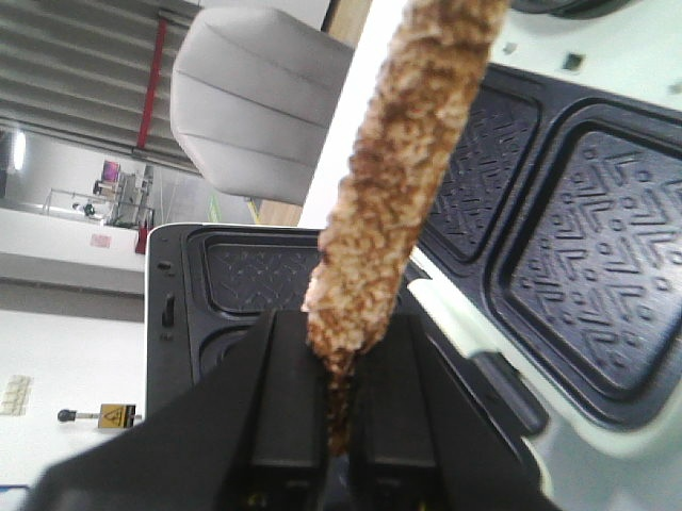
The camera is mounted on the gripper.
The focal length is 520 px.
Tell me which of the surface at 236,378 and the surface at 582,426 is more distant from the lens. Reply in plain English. For the surface at 236,378 versus the surface at 582,426, the deeper object is the surface at 582,426.
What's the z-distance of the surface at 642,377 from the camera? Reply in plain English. The distance between the lens and the surface at 642,377 is 223 millimetres.
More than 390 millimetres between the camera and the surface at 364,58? yep
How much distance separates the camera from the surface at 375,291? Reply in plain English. The estimated depth of the surface at 375,291 from the camera is 91 millimetres.
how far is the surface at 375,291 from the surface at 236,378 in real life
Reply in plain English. The estimated distance from the surface at 375,291 to the surface at 236,378 is 27 millimetres.
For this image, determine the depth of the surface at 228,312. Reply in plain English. Looking through the camera, the surface at 228,312 is about 308 millimetres away.
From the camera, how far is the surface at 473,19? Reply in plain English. From the lens, the surface at 473,19 is about 75 millimetres away.
